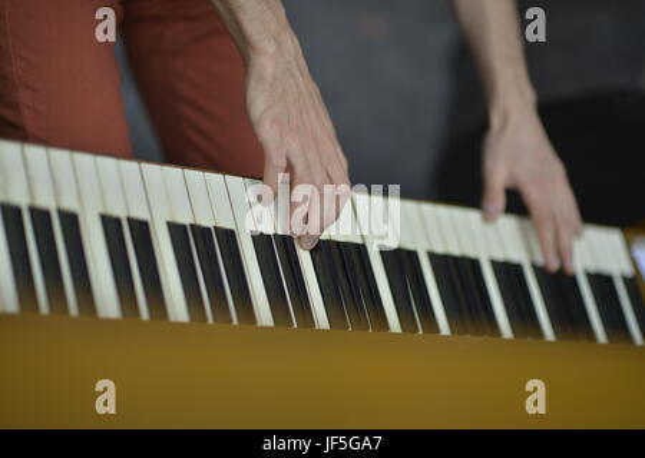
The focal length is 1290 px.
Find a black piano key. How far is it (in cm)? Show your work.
Pixel: (49, 259)
Edges: (37, 209), (60, 312)
Size in the image = sqrt((60 - 37)^2 + (312 - 209)^2) = 106 px
Real size ≈ 8.2 cm
Depth = focal length * real size / size in the image = 1290 * 8.2 / 106 = 99.8 cm
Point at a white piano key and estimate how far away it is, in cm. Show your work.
Pixel: (49, 203)
Edges: (32, 146), (76, 314)
Size in the image = sqrt((76 - 32)^2 + (314 - 146)^2) = 174 px
Real size ≈ 13.9 cm
Depth = focal length * real size / size in the image = 1290 * 13.9 / 174 = 103.1 cm
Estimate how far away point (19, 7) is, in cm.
113.9
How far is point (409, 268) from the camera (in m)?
1.191
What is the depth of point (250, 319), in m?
1.064
